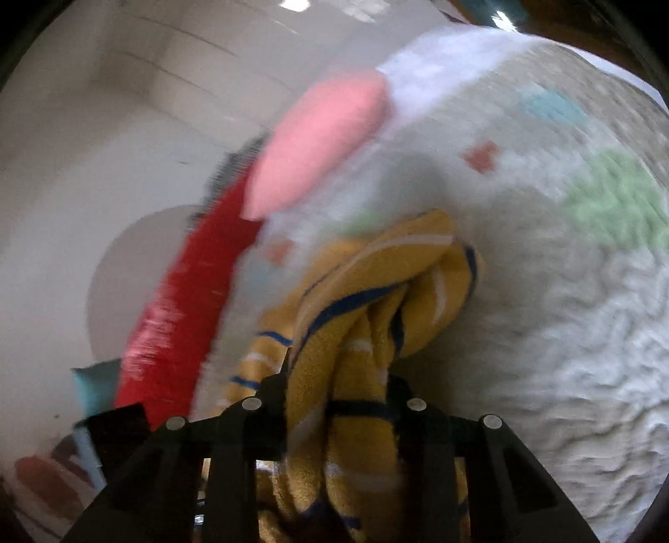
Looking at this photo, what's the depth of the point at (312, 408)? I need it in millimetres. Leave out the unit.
78
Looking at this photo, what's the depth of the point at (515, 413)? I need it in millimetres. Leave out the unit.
98
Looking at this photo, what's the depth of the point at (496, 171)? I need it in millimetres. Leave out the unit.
178
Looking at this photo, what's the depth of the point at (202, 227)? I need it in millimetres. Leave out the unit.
724
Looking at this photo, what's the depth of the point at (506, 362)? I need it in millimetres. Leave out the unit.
116
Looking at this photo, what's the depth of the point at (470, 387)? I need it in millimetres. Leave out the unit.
127
